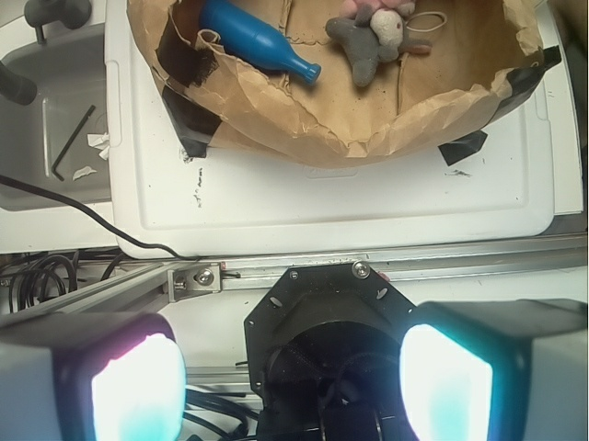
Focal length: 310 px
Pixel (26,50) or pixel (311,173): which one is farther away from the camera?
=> pixel (26,50)
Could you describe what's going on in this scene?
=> Looking down over a workspace, a brown paper container held with black tape sits on a white surface with a few items inside. A grey sink-like basin is off to the left, and metal rails and dark cables run below. Two brightly glowing gripper parts reach in from the bottom corners.
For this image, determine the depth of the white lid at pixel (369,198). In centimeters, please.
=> 28.2 cm
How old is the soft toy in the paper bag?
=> Can't tell from the photo.
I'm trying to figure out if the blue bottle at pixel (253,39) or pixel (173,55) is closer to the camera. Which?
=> pixel (173,55)
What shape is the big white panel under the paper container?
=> A rectangle with rounded corners.
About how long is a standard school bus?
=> A full-size school bus is usually around 11 to 14 metres long.
